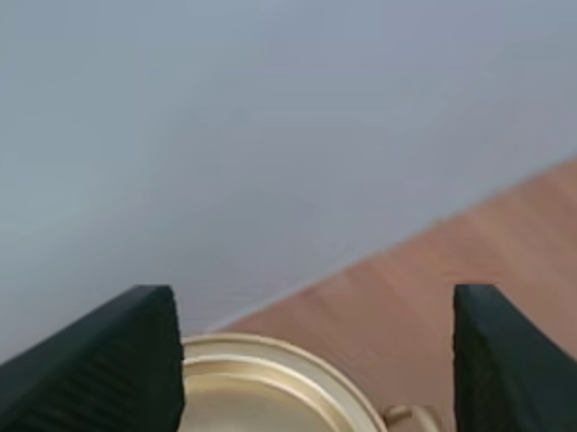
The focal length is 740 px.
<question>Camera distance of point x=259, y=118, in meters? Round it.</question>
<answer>Close to 0.37 m.</answer>
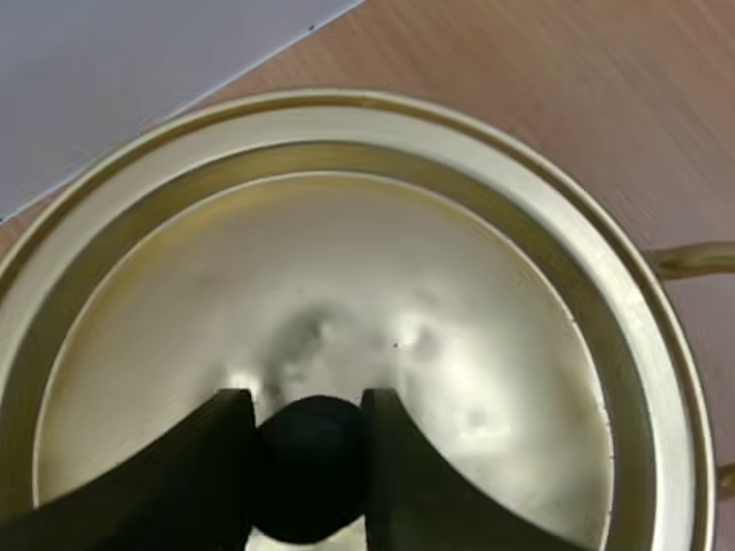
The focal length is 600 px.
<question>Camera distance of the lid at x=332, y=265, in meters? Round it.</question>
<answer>Close to 0.14 m.</answer>
